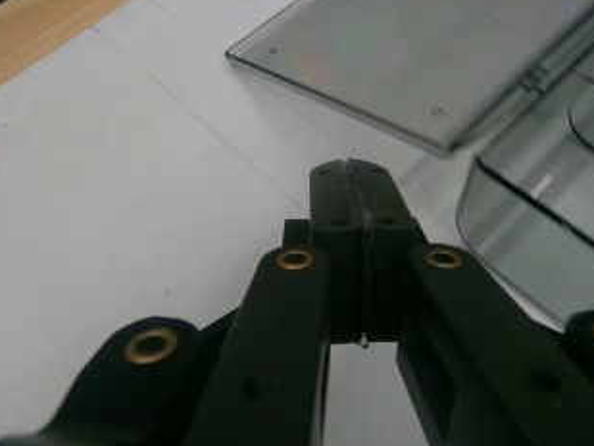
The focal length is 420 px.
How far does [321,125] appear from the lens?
16.6 centimetres

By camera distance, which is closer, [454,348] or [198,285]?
[454,348]

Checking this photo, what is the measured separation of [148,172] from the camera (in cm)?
16.9

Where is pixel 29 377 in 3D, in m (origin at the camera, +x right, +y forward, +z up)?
(-0.087, 0.140, -0.050)

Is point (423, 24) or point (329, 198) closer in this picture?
point (329, 198)

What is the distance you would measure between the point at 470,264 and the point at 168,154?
13.2 cm

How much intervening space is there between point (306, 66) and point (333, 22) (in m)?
0.03

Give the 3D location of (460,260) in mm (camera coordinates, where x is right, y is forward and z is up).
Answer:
(32, 78, -7)

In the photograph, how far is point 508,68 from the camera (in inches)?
6.46

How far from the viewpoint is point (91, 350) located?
14.1 cm

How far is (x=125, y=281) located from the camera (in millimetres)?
150

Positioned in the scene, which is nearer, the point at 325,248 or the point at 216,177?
the point at 325,248

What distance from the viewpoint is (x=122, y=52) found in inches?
7.99

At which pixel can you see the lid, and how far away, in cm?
[416,58], 17.4 cm

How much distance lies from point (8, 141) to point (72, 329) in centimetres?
9.8

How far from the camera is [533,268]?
0.13 m

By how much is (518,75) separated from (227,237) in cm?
13.1

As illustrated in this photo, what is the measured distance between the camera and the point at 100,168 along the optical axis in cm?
17.4
